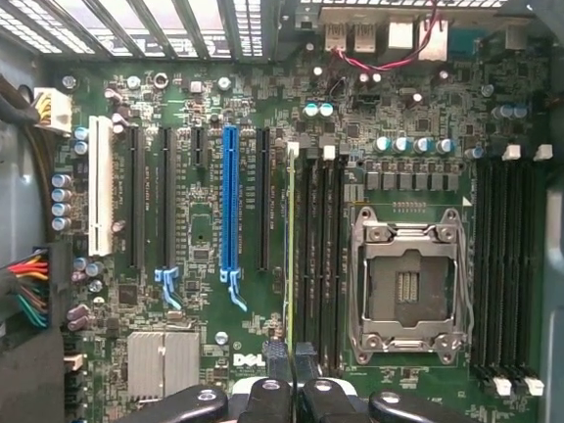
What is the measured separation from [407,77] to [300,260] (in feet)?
0.46

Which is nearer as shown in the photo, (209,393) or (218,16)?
(209,393)

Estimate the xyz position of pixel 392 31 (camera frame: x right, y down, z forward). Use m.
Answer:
(0.064, -0.104, 0.224)

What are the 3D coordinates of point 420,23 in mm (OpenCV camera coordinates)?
(80, -108, 223)

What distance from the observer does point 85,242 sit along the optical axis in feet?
0.80

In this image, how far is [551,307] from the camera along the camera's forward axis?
0.836ft

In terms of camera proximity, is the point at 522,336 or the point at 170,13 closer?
the point at 170,13

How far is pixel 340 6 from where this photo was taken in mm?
215

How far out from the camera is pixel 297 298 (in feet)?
0.83

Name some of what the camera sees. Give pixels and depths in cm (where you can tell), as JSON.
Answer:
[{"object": "ram", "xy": [291, 246]}, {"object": "open CPU socket", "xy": [408, 285], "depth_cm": 25.5}]

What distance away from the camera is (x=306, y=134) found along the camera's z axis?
252 mm

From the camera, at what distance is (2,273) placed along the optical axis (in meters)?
0.19

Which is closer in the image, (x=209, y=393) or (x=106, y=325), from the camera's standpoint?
(x=209, y=393)

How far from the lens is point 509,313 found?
25.6cm

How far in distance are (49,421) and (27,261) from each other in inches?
3.58

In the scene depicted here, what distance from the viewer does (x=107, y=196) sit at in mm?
241

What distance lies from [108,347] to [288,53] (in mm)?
227

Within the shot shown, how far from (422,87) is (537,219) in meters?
0.12
